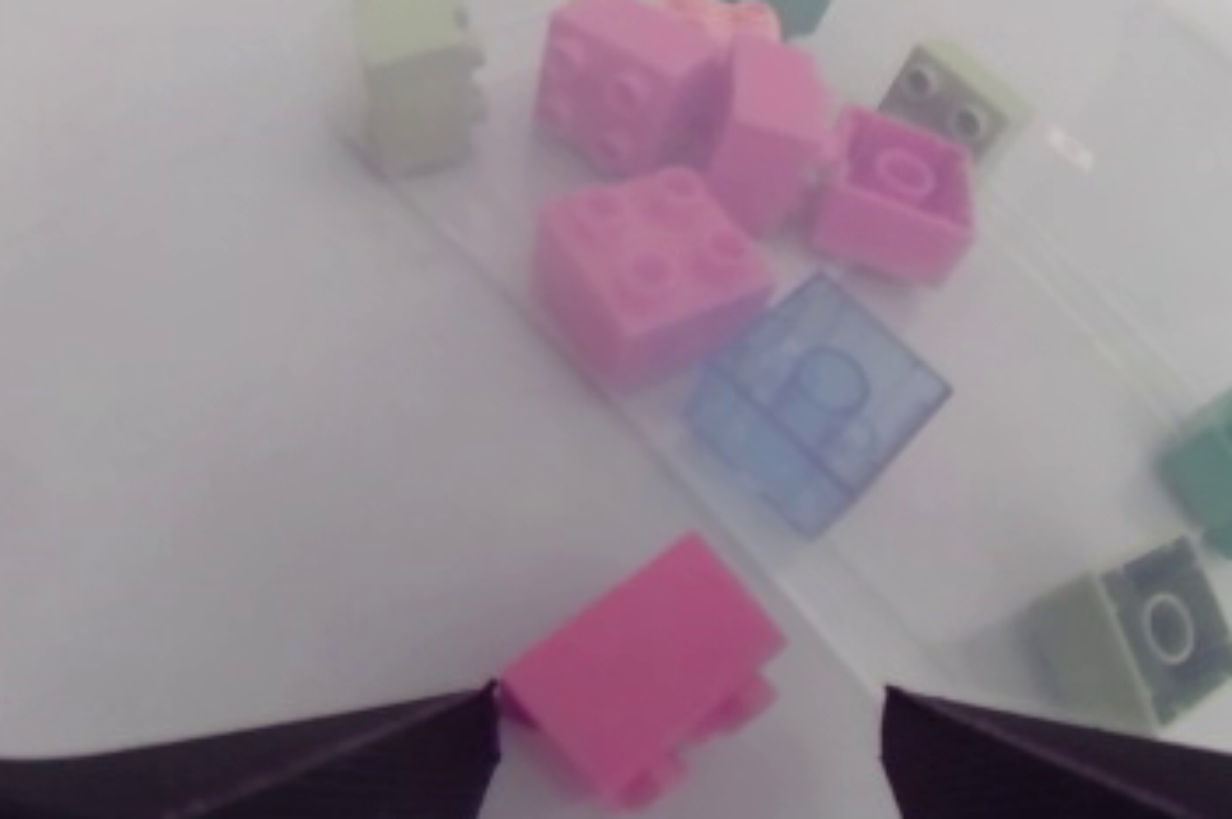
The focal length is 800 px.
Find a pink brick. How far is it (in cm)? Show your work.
Position in the image: (638, 673)
Endpoints: (551, 758), (748, 589)
Apparent size = √((748 - 551)² + (758 - 589)²) = 260 px
Actual size ≈ 3.2 cm
Distance = focal length × actual size / apparent size = 800 × 3.2 / 260 = 9.8 cm
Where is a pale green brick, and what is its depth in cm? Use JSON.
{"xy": [418, 71], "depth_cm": 12.6}
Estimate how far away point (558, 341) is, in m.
0.140
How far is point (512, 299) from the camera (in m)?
0.145
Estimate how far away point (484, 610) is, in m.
0.121
